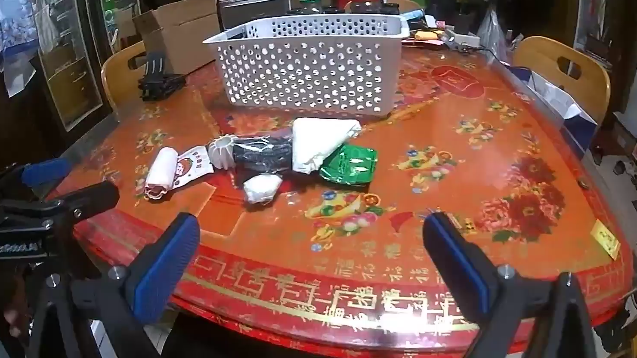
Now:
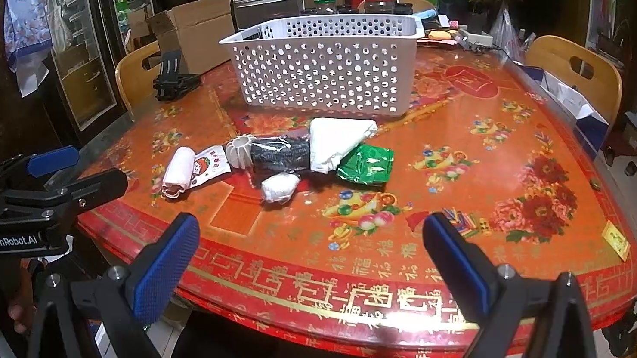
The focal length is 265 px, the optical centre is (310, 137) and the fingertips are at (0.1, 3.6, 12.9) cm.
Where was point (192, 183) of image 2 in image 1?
[174, 184]
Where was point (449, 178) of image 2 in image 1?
[433, 178]
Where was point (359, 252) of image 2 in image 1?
[342, 253]
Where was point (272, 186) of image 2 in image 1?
[254, 187]
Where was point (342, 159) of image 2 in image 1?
[325, 160]
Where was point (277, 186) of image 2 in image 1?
[259, 187]
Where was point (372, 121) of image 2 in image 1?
[355, 121]
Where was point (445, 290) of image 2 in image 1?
[432, 291]
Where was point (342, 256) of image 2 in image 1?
[325, 257]
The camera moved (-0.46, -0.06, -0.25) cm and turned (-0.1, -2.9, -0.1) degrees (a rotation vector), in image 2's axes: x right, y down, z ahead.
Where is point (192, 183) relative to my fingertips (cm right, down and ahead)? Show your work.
Same point in image 1: (174, 184)
Lens distortion: too large to triangulate
Depth ≈ 29.0 cm
Right of the camera ≈ -14.1 cm
Down from the camera ≈ 5.6 cm
Offset = (right, down, depth) - fingertips = (-14.1, 5.6, 29.0) - (0.1, 3.6, 12.9) = (-14.2, 2.0, 16.1) cm
Between the fingers? no
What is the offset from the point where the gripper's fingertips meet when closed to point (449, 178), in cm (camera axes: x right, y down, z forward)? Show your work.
Same point in image 1: (433, 178)
Lens distortion: too large to triangulate
Depth ≈ 26.0 cm
Right of the camera ≈ 15.2 cm
Down from the camera ≈ 4.6 cm
Offset = (right, down, depth) - fingertips = (15.2, 4.6, 26.0) - (0.1, 3.6, 12.9) = (15.1, 1.0, 13.1) cm
Between the fingers? no
